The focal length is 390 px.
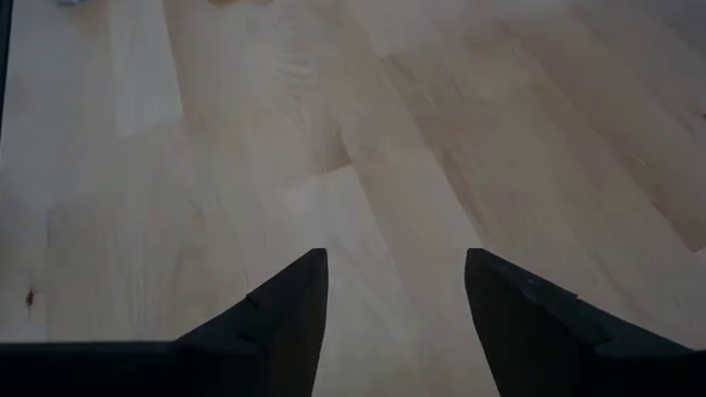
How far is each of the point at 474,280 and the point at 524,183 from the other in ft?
0.404

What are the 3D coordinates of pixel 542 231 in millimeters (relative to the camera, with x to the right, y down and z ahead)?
(94, 17, 189)

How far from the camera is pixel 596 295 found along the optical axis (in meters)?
0.173

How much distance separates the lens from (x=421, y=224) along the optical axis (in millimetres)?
197

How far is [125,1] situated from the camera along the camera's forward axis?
12.04 inches

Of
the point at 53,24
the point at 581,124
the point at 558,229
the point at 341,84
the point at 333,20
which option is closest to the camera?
the point at 558,229

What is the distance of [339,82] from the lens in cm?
24.5

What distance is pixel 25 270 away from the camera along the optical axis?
0.208 metres

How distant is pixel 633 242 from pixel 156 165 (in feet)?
0.852

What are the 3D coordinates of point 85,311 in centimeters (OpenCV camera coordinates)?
(-13.4, 5.7, 19.5)

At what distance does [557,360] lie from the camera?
2.50 inches

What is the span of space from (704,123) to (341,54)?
213 millimetres

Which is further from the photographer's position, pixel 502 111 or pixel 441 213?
pixel 502 111

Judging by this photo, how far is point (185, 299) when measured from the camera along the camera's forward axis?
7.57 inches

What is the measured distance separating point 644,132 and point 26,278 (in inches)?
13.48

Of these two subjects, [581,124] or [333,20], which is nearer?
[581,124]

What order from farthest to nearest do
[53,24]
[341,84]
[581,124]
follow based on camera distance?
[53,24]
[341,84]
[581,124]

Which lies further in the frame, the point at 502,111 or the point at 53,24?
the point at 53,24

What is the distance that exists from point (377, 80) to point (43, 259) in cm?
21.4

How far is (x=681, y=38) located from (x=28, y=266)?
403mm

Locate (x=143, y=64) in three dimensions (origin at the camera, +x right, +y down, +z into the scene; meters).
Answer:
(-0.146, -0.093, 0.271)

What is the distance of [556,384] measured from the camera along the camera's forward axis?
64 millimetres

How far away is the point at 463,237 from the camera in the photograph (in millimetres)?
192
